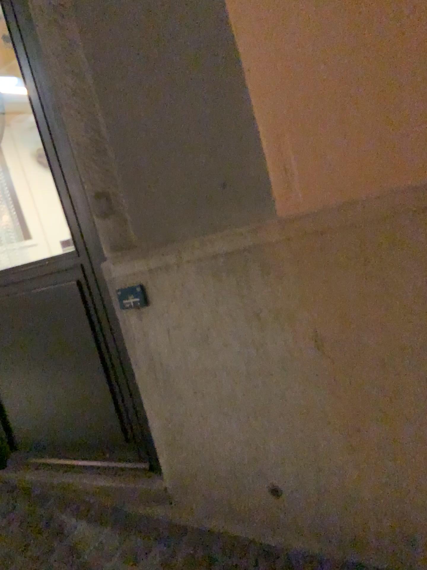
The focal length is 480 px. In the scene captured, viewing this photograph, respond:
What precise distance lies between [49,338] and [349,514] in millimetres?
1234

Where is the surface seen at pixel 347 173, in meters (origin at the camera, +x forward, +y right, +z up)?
(1.15, 0.33, 0.25)

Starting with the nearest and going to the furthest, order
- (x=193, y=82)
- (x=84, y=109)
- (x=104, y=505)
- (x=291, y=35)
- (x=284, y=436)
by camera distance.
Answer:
(x=291, y=35) → (x=193, y=82) → (x=284, y=436) → (x=84, y=109) → (x=104, y=505)

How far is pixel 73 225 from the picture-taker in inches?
65.6

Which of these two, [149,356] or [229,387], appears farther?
[149,356]

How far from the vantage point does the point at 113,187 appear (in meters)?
1.50

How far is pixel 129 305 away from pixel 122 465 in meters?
0.70

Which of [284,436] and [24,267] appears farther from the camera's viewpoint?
[24,267]

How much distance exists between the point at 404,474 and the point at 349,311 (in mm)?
455

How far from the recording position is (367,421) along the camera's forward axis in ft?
4.14

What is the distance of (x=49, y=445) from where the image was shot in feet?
6.65

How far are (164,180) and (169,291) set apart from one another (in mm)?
335

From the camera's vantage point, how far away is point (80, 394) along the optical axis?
6.11 ft

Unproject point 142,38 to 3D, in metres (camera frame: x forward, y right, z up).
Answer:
(1.33, -0.19, 0.67)

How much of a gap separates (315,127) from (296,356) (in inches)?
23.7

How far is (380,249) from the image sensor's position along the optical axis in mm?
1141

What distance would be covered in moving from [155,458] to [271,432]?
53 cm

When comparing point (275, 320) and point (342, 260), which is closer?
point (342, 260)

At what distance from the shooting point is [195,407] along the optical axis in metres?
1.53

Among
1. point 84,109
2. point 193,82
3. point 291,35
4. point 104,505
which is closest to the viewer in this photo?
point 291,35

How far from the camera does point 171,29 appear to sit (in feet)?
4.20

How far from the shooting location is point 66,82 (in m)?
1.50

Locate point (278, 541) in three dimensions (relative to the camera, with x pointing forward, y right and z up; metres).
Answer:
(1.48, 0.20, -0.81)
